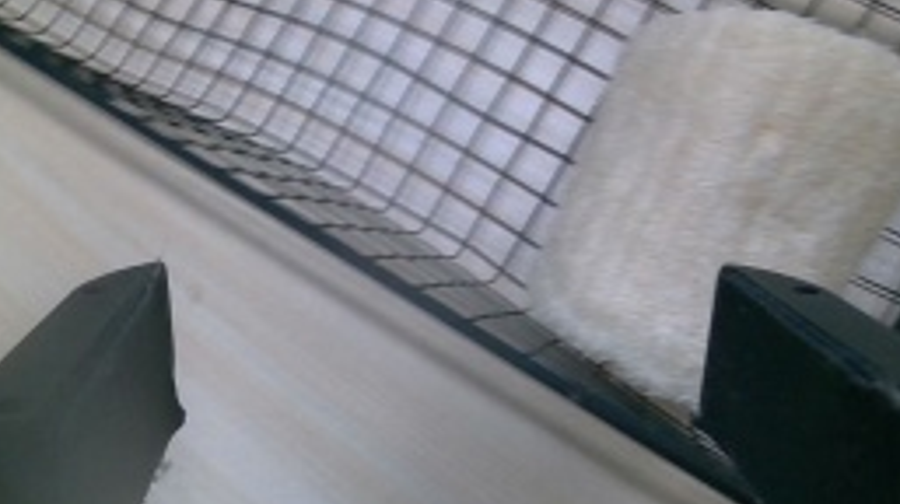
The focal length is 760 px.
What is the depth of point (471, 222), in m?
0.227
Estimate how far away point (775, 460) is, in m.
0.084
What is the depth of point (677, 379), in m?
0.151
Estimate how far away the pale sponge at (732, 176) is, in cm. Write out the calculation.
Actual size ≈ 7.6 cm
Opposite edges: (620, 375), (819, 25)
Size in the image = √((819 - 620)² + (375 - 25)²) = 403 px
Depth = focal length · actual size / size in the image = 760 · 7.6 / 403 = 14.3 cm
